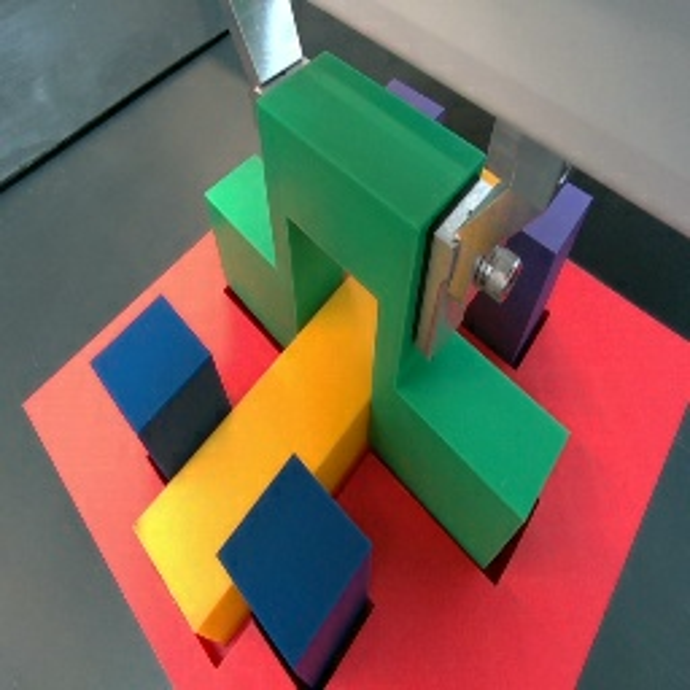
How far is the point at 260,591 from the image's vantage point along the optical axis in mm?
108

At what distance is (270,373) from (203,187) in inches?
8.55

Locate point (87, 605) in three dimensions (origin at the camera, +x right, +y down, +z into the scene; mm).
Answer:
(-126, 98, 210)

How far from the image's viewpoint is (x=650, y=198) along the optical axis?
63mm

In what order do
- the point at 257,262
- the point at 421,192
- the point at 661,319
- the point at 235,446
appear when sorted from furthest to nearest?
the point at 661,319 > the point at 257,262 > the point at 235,446 > the point at 421,192

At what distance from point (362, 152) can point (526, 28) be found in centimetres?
5.5

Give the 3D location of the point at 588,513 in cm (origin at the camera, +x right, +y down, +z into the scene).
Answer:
(10.0, 5.0, 16.6)

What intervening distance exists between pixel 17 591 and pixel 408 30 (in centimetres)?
26.3

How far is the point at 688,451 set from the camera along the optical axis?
232 mm

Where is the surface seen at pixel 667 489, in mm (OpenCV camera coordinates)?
(177, 58, 223)

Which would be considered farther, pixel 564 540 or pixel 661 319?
pixel 661 319

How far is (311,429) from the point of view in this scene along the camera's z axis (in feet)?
0.511

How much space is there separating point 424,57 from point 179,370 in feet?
0.335

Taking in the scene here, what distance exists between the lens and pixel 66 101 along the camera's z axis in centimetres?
36.6

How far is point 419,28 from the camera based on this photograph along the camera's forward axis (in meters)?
0.078

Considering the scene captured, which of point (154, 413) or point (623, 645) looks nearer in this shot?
point (154, 413)

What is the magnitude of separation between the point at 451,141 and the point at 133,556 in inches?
6.40

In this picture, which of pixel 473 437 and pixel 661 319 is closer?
pixel 473 437

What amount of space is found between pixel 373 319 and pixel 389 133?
0.069 metres

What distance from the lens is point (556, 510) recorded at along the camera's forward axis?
167mm

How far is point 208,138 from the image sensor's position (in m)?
0.366

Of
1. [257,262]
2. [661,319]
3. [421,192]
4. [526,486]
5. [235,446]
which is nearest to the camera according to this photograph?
[421,192]

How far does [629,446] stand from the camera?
0.177m
